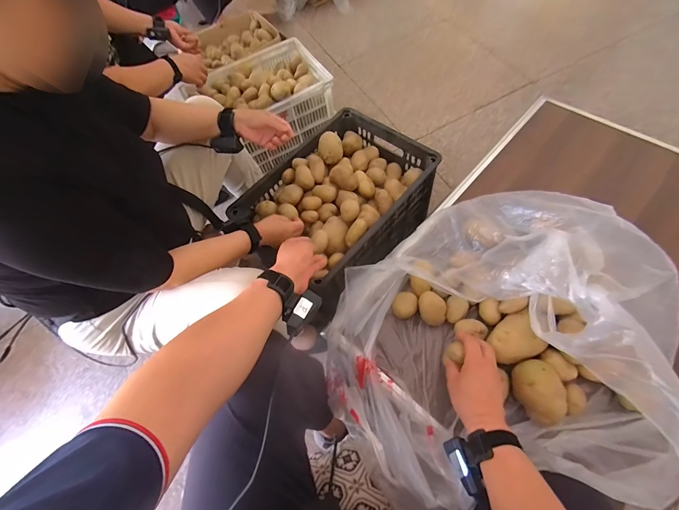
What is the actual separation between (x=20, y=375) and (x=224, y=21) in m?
1.645

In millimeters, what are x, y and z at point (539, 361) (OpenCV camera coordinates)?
(353, 188, 555)

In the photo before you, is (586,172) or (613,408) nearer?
(613,408)

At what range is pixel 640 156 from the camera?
83.3 cm

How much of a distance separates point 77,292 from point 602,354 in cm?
83.0

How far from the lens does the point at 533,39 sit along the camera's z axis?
5.423 feet

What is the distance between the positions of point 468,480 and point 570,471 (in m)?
0.140

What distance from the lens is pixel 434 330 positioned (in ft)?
2.141

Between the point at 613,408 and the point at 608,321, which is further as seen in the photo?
the point at 613,408

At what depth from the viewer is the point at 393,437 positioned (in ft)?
1.681

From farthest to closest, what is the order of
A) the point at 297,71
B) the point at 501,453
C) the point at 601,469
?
the point at 297,71, the point at 601,469, the point at 501,453

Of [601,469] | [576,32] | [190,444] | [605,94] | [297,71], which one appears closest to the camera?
[190,444]

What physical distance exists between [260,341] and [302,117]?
3.154 feet

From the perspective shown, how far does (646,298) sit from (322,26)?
6.333ft

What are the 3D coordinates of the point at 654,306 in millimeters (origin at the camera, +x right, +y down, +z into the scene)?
(572, 93, 573)

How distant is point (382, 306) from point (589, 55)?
6.094ft

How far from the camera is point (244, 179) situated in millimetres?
973

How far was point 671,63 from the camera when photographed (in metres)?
1.547

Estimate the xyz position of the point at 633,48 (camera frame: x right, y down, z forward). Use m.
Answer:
(1.492, -1.047, 1.598)

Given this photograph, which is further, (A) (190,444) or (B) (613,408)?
(B) (613,408)

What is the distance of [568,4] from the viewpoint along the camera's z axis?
1.866 metres

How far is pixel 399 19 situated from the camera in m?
1.687

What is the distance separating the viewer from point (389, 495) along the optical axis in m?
0.527
